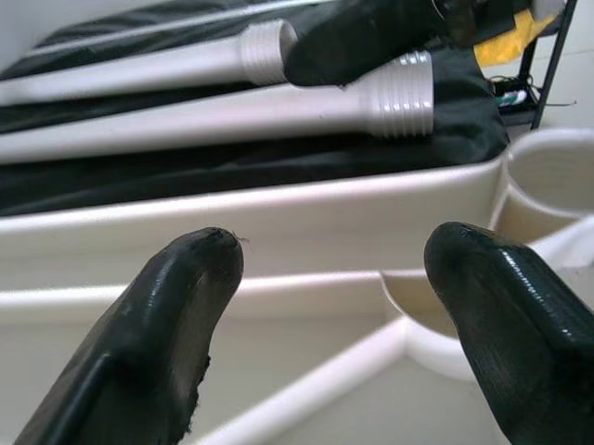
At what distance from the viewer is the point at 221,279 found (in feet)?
0.28

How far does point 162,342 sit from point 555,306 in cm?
6.4

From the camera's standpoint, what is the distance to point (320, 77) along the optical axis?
0.562 ft

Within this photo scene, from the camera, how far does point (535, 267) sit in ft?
0.22

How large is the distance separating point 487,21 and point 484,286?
115mm

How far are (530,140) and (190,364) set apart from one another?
204 millimetres

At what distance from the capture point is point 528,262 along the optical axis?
6.8cm

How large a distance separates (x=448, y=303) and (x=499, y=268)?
2.4cm

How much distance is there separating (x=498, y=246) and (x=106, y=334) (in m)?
0.07

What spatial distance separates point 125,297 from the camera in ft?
0.21

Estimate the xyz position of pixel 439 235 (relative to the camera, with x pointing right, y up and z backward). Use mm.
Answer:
(35, -4, -96)

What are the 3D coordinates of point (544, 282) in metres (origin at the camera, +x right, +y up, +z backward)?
(0.042, -0.011, -0.064)

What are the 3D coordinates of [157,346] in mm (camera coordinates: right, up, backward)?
(-23, -20, -59)

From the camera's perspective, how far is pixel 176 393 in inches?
2.55

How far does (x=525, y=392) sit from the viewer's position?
63 millimetres

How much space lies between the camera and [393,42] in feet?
0.50

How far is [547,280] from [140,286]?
7.1 centimetres

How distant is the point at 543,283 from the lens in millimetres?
64
